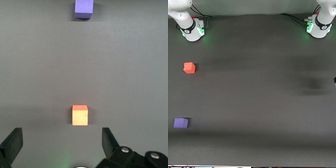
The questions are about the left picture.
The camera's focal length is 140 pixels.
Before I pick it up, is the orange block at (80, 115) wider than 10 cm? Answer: no
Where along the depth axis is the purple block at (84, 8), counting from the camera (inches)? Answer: 18.4 in, roughly.
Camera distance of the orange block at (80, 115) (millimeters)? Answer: Close to 535 mm.
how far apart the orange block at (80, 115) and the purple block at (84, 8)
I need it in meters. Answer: They're about 0.392 m apart.
